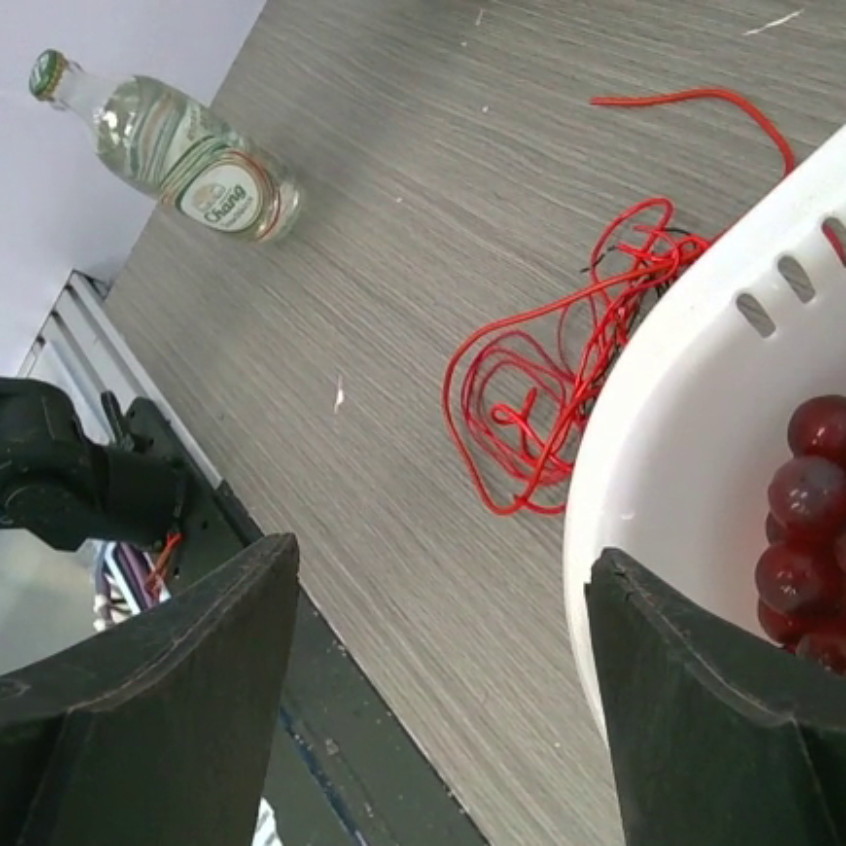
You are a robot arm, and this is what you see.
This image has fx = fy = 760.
Prompt: A person stands in front of the camera, facing it. Which of their hands, left or right, is nearer to the small bottle at pixel (164, 141)?
Response: Right.

Prompt: Which side of centre, right or left, is the only one the part of the white basket at pixel (681, 448) is present in?
Response: Right.

